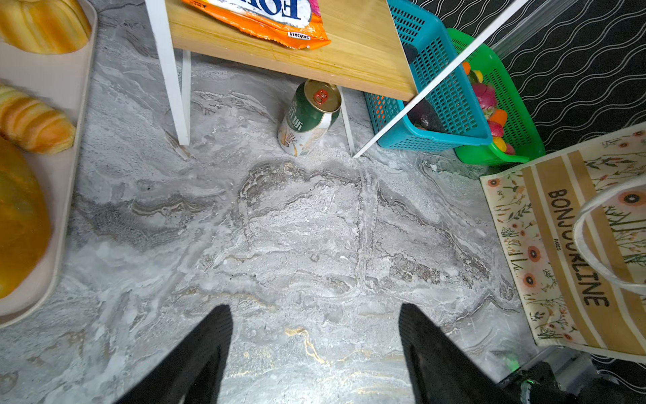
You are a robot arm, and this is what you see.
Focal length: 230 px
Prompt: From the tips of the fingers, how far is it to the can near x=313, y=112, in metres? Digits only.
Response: 0.239

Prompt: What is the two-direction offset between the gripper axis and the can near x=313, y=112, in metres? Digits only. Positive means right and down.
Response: -0.002, -0.040

